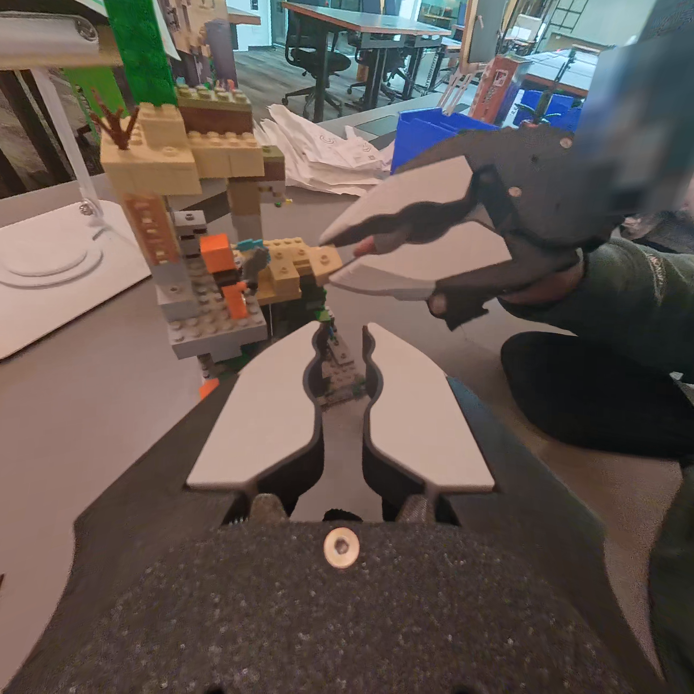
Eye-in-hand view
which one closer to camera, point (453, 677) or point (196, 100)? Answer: point (453, 677)
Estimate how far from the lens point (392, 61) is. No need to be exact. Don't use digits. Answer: three hundred forty-one centimetres
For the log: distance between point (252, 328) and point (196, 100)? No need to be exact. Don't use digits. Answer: eleven centimetres
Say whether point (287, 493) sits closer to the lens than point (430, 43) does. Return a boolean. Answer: true
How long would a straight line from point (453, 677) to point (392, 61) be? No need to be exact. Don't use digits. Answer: four hundred eighty-one centimetres
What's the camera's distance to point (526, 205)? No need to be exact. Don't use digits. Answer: fifteen centimetres
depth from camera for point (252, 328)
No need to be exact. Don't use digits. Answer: sixteen centimetres
